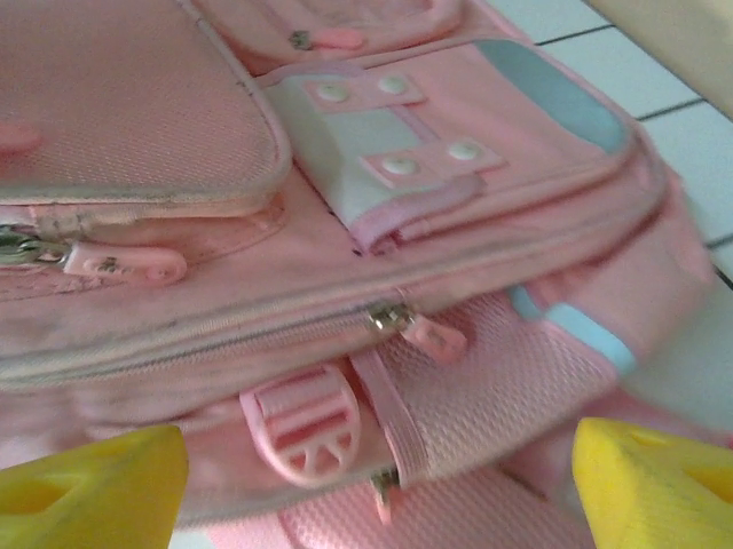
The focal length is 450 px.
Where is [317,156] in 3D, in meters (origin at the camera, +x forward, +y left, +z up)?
(0.185, 0.020, 0.051)

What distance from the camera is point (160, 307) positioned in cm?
13.5

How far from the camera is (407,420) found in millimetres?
145

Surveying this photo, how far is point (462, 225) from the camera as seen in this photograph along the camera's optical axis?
17.5 centimetres

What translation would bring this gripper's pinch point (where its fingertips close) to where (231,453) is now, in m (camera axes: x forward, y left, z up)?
(0.040, 0.042, -0.017)

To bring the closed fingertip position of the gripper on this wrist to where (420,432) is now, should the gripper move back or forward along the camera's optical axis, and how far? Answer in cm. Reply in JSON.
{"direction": "forward", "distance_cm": 5.0}

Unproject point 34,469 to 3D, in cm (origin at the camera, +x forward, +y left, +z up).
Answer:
(7.2, 5.3, -3.1)

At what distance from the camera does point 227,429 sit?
136 millimetres

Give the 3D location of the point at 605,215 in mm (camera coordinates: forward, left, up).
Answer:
(187, -99, 27)

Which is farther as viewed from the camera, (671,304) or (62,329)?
(671,304)

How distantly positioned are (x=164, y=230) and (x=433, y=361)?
99mm

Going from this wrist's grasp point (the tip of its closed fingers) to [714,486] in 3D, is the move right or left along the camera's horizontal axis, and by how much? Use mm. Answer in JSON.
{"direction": "right", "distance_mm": 52}

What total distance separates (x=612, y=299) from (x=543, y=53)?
16.3 centimetres

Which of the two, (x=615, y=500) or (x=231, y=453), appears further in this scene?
(x=231, y=453)

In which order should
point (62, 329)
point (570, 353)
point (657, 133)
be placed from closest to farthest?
point (62, 329) < point (570, 353) < point (657, 133)

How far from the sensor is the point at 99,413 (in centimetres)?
12.8

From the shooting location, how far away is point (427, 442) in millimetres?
141

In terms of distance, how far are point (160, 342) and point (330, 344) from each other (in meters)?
0.051

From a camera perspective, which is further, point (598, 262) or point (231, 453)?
point (598, 262)

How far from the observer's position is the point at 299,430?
13.7 cm

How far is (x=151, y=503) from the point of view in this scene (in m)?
0.081

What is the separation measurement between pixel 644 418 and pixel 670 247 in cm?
7.0

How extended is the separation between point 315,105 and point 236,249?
8.7 centimetres

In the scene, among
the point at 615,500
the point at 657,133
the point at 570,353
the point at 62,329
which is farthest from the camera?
the point at 657,133

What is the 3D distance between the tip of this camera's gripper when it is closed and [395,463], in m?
0.054

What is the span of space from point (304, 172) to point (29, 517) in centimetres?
14.5

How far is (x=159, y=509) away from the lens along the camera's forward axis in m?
0.084
